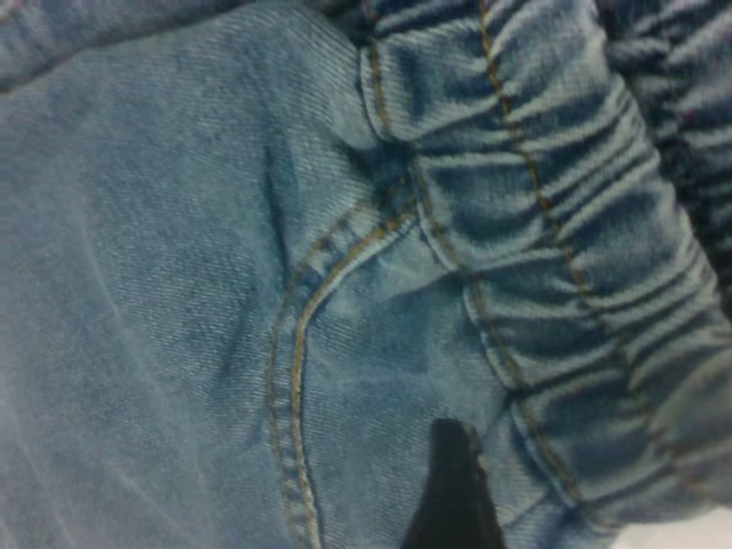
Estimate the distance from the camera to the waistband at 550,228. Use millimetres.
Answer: The waistband at 550,228 sits 146 mm from the camera.
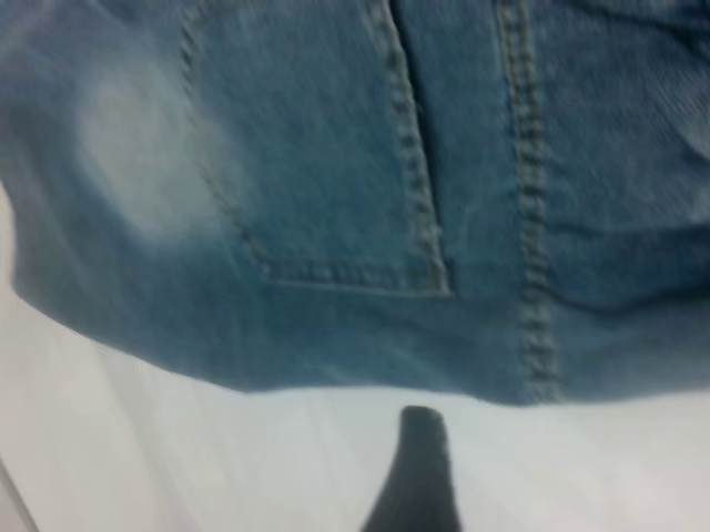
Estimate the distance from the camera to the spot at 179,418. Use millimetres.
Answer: The spot at 179,418 sits 470 mm from the camera.
